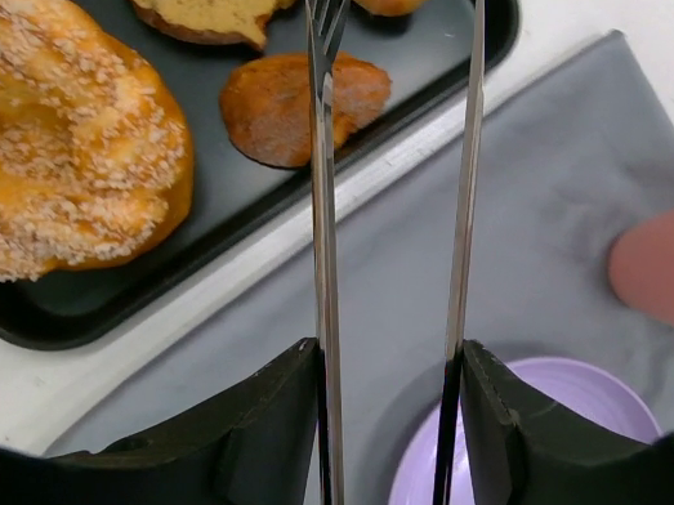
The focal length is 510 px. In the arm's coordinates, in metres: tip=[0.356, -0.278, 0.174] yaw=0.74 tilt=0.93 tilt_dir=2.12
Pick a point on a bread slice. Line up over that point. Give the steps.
Bread slice: at (204, 10)
Spot straight below the gripper: (333, 326)
Gap right in the picture ≈ -0.068 m
Gap up in the picture ≈ 0.165 m
Picture right, in the arm's axes = (cos(yaw), sin(yaw)) = (cos(0.74), sin(0.74)) = (0.738, 0.674)
Picture up, in the arm's axes = (-sin(yaw), cos(yaw)) = (-0.674, 0.738)
Move = gap right * picture right + gap up * picture up = -0.068 * (0.738, 0.674) + 0.165 * (-0.674, 0.738) = (-0.161, 0.076) m
Target = tip + move = (0.356, -0.278) + (-0.161, 0.076) = (0.195, -0.202) m
Length of the move = sqrt((-0.161)^2 + 0.076^2) = 0.178 m
Lined up before the move (within 0.02 m)? 0.178 >= 0.02, so no
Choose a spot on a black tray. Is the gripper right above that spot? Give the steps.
Black tray: at (66, 309)
Spot straight below the gripper: (333, 326)
Gap right in the picture ≈ -0.142 m
Gap up in the picture ≈ 0.012 m
Picture right, in the arm's axes = (cos(yaw), sin(yaw)) = (cos(0.74), sin(0.74)) = (0.738, 0.674)
Picture up, in the arm's axes = (-sin(yaw), cos(yaw)) = (-0.674, 0.738)
Move = gap right * picture right + gap up * picture up = -0.142 * (0.738, 0.674) + 0.012 * (-0.674, 0.738) = (-0.113, -0.087) m
Target = tip + move = (0.356, -0.278) + (-0.113, -0.087) = (0.243, -0.365) m
Length of the move = sqrt((-0.113)^2 + (-0.087)^2) = 0.143 m
Lined up (within 0.02 m)? 0.143 >= 0.02, so no
